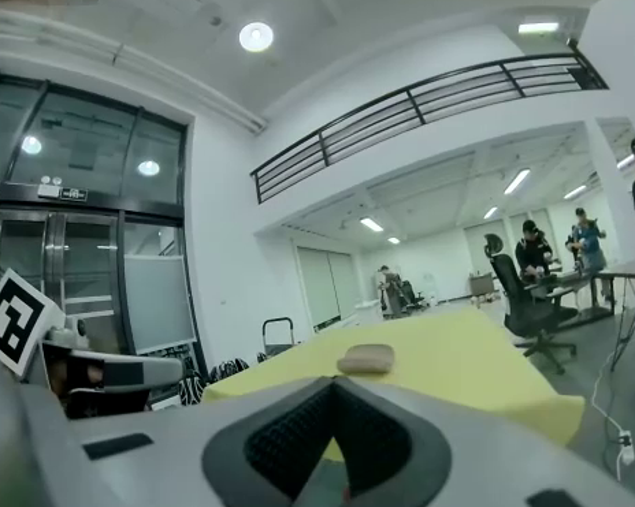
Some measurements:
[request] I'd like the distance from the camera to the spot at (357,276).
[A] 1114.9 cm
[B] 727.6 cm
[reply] [B]
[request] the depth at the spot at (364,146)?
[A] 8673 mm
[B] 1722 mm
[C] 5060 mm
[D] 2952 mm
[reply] [D]
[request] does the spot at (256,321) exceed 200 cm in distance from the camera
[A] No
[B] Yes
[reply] [B]
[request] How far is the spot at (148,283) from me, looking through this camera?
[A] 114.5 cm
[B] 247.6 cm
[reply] [B]
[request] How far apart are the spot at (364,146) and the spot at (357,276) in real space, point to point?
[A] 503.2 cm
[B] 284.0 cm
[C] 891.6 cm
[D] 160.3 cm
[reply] [A]
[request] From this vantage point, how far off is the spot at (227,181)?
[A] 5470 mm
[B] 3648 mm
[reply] [B]
